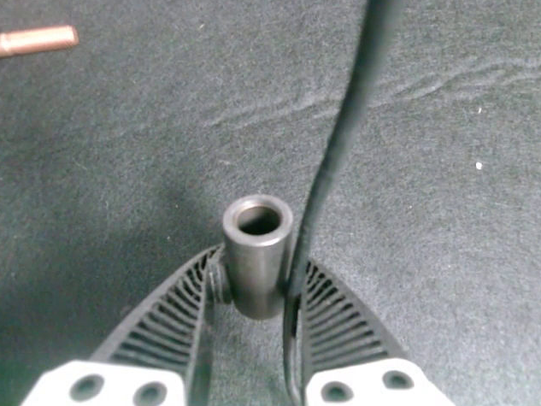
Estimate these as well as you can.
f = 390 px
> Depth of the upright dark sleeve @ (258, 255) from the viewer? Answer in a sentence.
I'd estimate 10.1 cm.
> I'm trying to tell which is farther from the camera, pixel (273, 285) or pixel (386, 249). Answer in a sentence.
Pixel (386, 249), it's more distant.
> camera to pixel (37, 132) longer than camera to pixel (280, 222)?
yes
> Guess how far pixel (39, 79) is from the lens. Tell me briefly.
Roughly 19.2 cm.
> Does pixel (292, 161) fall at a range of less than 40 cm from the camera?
yes
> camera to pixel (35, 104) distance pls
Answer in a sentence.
It's 18.9 cm away.
